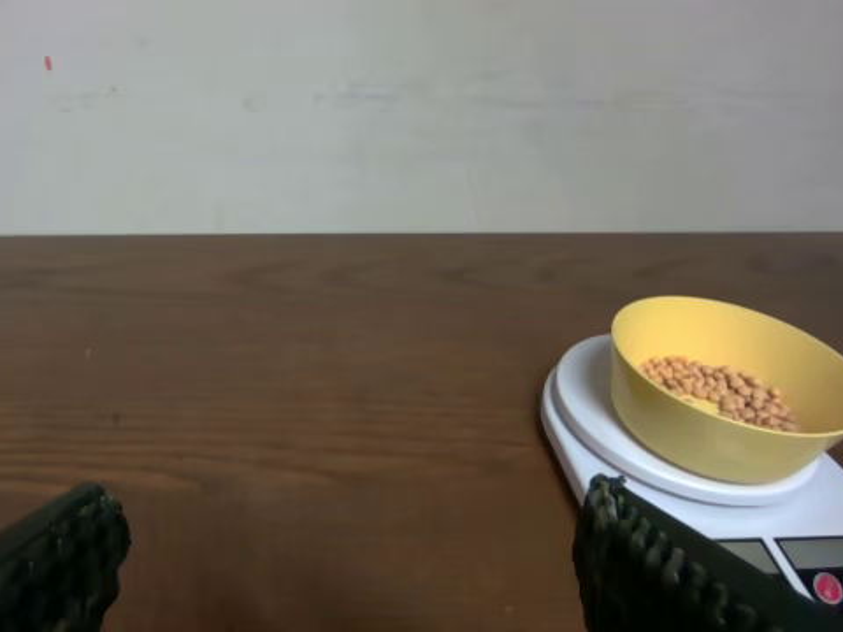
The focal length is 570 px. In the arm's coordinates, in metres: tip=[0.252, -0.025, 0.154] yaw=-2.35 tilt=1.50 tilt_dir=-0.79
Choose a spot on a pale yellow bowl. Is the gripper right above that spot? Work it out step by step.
Pale yellow bowl: pixel (715, 332)
Going straight down, the gripper lands: below the image
Error right in the image: about 0.221 m
Error up in the image: about 0.223 m
Image right, in the arm's axes = (cos(yaw), sin(yaw)) = (cos(-2.35), sin(-2.35)) = (-0.703, -0.711)
Image up, in the arm's axes = (-sin(yaw), cos(yaw)) = (0.711, -0.703)
Move = error right * image right + error up * image up = 0.221 * (-0.703, -0.711) + 0.223 * (0.711, -0.703) = (0.003, -0.314) m
Goal = tip + move = (0.252, -0.025) + (0.003, -0.314) = (0.255, -0.339) m
Distance to move = sqrt(0.003^2 + (-0.314)^2) = 0.314 m
Lined up (within 0.02 m)? 0.314 >= 0.02, so no
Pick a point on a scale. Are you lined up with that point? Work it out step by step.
Scale: pixel (801, 525)
Going straight down, the gripper lands: below the image
Error right in the image: about 0.226 m
Error up in the image: about 0.121 m
Image right, in the arm's axes = (cos(yaw), sin(yaw)) = (cos(-2.35), sin(-2.35)) = (-0.703, -0.711)
Image up, in the arm's axes = (-sin(yaw), cos(yaw)) = (0.711, -0.703)
Move = error right * image right + error up * image up = 0.226 * (-0.703, -0.711) + 0.121 * (0.711, -0.703) = (-0.073, -0.246) m
Goal = tip + move = (0.252, -0.025) + (-0.073, -0.246) = (0.179, -0.271) m
Distance to move = sqrt((-0.073)^2 + (-0.246)^2) = 0.257 m
Lined up (within 0.02 m)? 0.257 >= 0.02, so no
